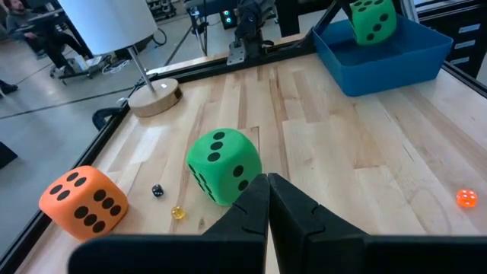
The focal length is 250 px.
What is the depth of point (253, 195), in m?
0.08
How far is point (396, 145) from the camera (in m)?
0.35
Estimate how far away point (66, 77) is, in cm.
421.1
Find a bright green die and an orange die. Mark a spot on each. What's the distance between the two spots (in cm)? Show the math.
Bright green die: pixel (374, 20), depth: about 51.7 cm
Orange die: pixel (84, 202), depth: about 32.4 cm
Gap across the image: about 59.2 cm
Depth gap = 51.7 - 32.4 = 19.3 cm
Distance = sqrt(gap across the image^2 + depth gap^2) = sqrt(59.2^2 + 19.3^2) = 62.3 cm
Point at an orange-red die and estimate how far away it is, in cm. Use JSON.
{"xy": [466, 195], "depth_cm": 26.5}
